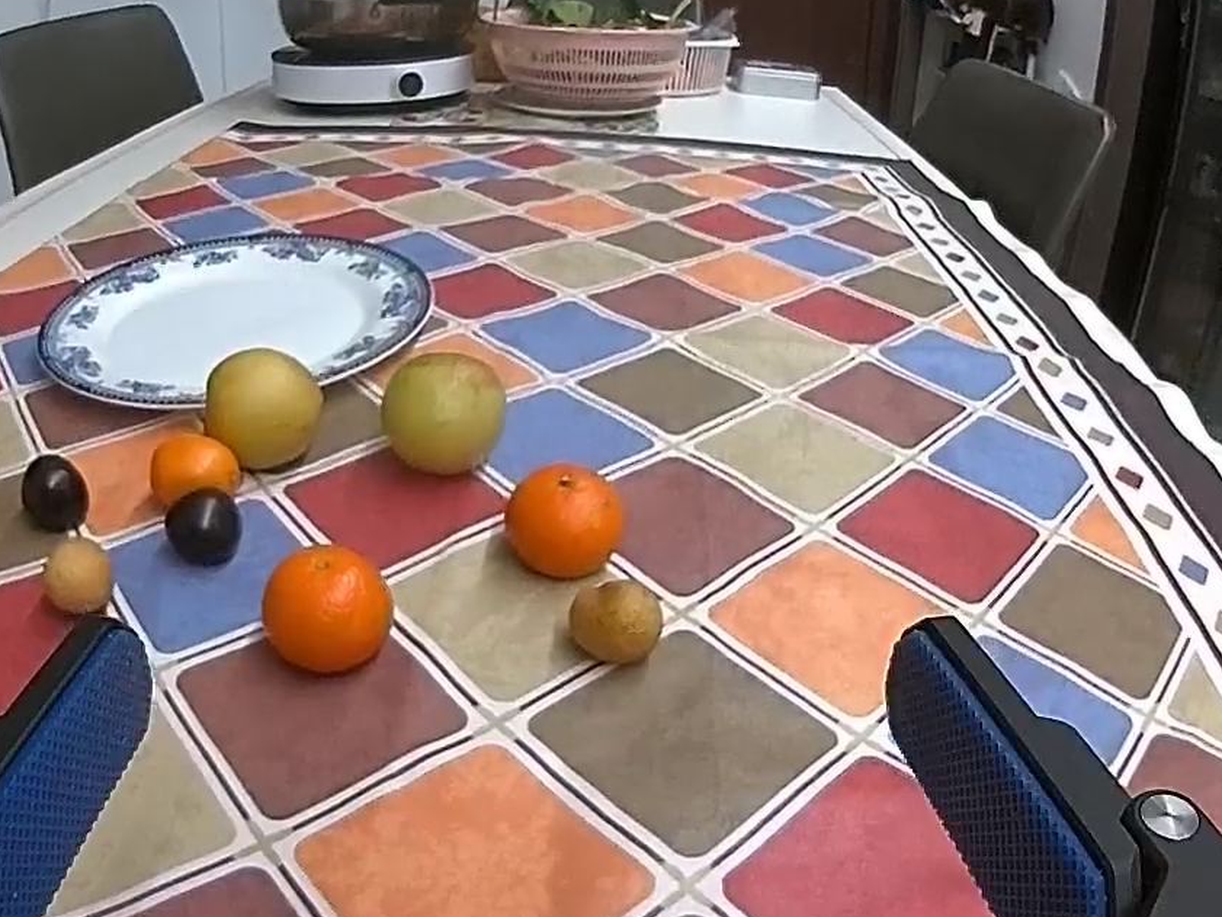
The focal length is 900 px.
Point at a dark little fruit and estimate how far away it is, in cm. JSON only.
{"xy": [202, 526], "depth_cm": 29.6}
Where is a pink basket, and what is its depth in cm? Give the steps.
Pixel: (581, 67)
Edges: (497, 61), (678, 70)
Size in the image = sqrt((678 - 497)^2 + (70 - 61)^2) = 181 px
Physical size: about 20.1 cm
Depth = focal length * physical size / size in the image = 900 * 20.1 / 181 = 99.9 cm
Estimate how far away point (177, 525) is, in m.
0.296
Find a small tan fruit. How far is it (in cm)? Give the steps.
Pixel: (615, 618)
Edges: (570, 612), (660, 630)
Size in the image = sqrt((660 - 570)^2 + (630 - 612)^2) = 92 px
Physical size: about 2.8 cm
Depth = focal length * physical size / size in the image = 900 * 2.8 / 92 = 27.4 cm
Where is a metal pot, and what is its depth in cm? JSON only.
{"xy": [413, 15], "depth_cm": 93.7}
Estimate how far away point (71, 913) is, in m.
0.173
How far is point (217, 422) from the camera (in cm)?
33.7
